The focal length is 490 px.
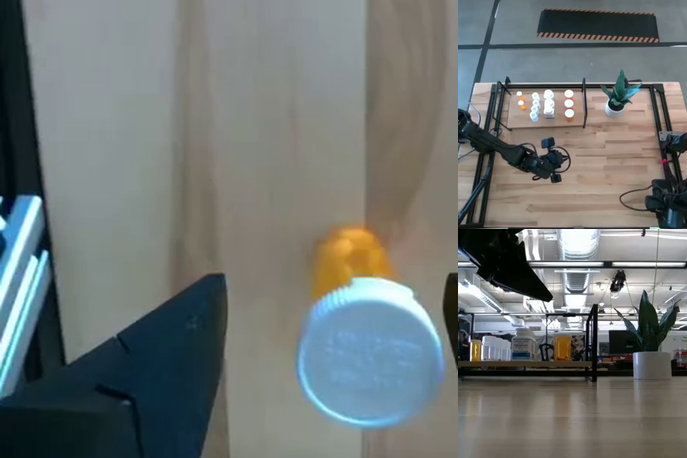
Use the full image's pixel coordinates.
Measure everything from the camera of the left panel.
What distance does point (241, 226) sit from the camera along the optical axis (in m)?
0.142

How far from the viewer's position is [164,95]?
139 millimetres

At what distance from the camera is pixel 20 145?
0.497 feet

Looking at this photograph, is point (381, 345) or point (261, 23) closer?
point (381, 345)

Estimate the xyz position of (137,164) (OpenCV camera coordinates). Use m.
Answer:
(-0.025, -0.018, 0.145)

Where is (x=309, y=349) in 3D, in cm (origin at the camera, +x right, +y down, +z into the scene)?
(1.4, 2.0, 8.2)

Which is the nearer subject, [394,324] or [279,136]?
[394,324]

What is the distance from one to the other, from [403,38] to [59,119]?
0.320ft

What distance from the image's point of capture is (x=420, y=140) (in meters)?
0.127

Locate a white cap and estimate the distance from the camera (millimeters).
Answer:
(372, 356), 81 millimeters

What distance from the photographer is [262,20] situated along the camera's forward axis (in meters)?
0.129

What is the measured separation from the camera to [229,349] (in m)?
0.151

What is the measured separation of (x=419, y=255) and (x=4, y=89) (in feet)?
0.415

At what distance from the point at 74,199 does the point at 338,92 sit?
8.2cm

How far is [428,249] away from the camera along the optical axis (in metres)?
0.132

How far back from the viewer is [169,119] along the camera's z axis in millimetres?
140

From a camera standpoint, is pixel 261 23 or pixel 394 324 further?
pixel 261 23

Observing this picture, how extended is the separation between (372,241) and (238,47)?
0.209ft
